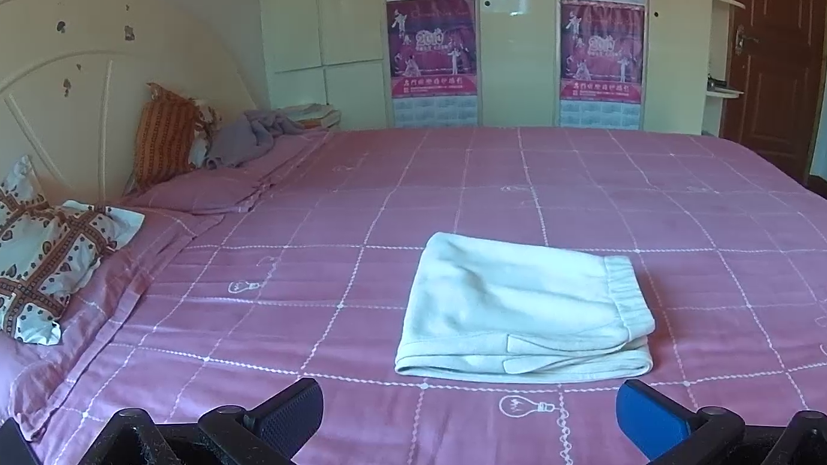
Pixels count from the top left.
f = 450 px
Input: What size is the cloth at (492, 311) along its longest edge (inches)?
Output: The overall length of the cloth at (492, 311) works out to 11.9 in.
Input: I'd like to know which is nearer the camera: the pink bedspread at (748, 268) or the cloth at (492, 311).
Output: Between the pink bedspread and the cloth at (492, 311), the one that comes first in depth is the cloth.
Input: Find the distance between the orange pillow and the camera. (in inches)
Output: In camera coordinates, the orange pillow has a depth of 39.5 in.
